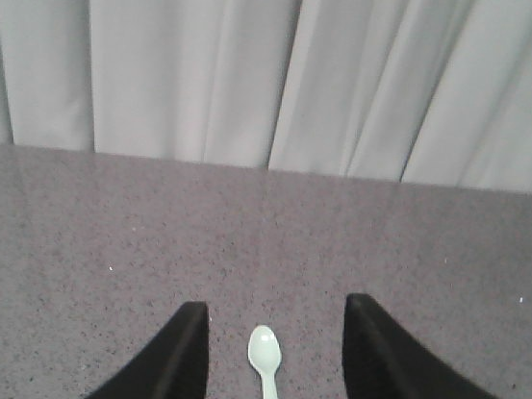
fingertips → the spoon located at (264, 350) = 372 millimetres
